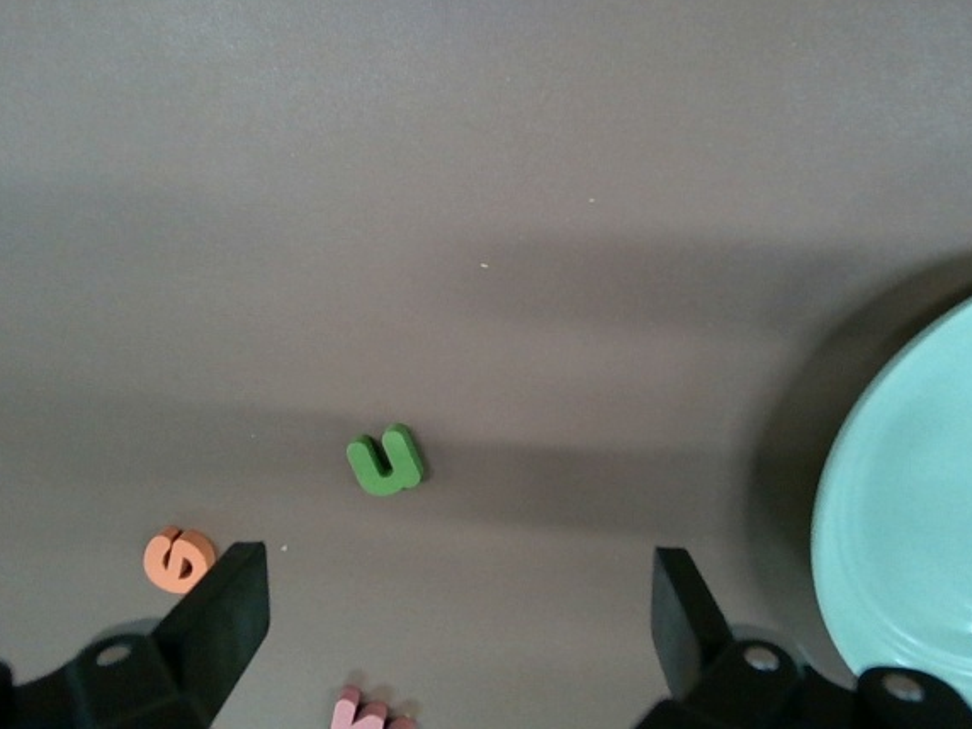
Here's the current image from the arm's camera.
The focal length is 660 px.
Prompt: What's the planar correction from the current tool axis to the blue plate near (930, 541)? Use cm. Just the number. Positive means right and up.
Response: 17.5, -3.4

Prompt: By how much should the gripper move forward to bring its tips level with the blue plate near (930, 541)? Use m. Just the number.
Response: 0.083

